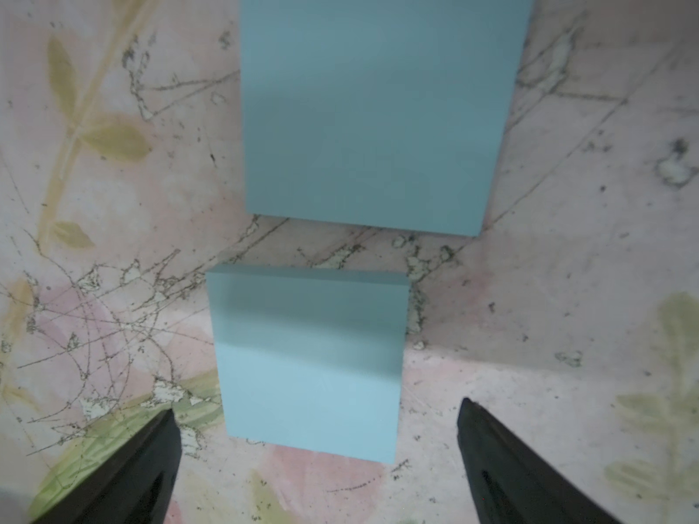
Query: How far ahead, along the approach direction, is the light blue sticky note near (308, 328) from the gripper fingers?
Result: Approx. 1.1 inches.
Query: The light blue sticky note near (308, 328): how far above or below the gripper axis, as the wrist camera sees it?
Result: 0.6 inches up.
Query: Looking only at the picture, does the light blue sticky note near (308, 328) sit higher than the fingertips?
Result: Yes.
